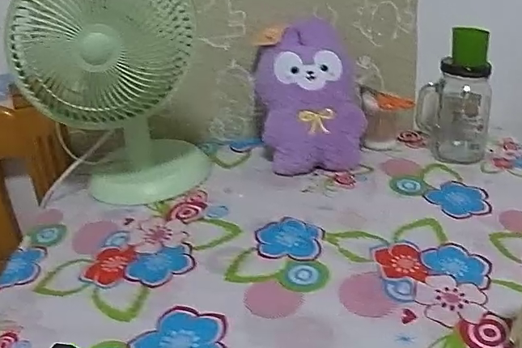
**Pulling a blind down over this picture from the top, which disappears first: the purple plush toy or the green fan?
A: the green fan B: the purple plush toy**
A

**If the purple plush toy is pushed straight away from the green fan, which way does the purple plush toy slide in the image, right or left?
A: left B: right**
B

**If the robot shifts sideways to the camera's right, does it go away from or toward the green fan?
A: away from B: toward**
A

